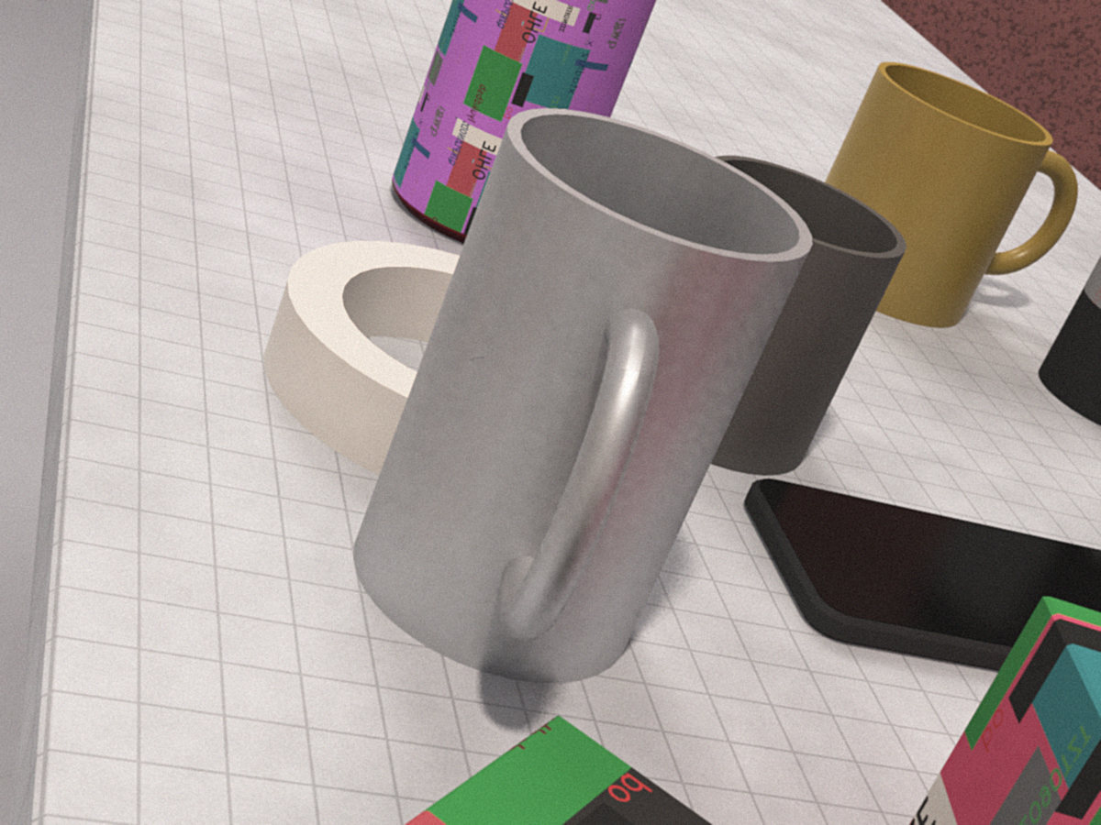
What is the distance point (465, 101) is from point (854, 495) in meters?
0.186

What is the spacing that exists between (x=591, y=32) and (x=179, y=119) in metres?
0.153

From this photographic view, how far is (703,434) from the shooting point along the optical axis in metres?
0.376

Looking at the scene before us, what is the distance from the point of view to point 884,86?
691 mm

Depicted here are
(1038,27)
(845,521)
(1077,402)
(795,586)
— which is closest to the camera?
(795,586)

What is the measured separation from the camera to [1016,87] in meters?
3.211

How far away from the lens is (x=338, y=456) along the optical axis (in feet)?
1.482

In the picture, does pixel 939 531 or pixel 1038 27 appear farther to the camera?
pixel 1038 27

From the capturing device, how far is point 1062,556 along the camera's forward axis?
1.769 ft

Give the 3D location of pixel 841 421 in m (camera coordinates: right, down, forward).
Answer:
(0.099, 0.003, 0.593)

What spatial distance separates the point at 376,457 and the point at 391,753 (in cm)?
11.1

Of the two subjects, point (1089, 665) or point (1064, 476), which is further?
point (1064, 476)

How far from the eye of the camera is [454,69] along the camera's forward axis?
1.937 ft

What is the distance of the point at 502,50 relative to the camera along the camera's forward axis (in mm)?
578

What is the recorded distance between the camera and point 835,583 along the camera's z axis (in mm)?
470

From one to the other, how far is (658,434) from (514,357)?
3.5 centimetres

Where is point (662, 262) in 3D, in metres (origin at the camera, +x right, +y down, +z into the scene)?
(0.022, -0.030, 0.346)
